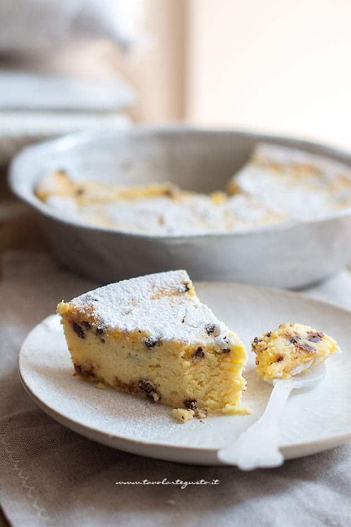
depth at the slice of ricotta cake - 484mm
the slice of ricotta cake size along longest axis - 100mm
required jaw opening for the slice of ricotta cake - 66mm
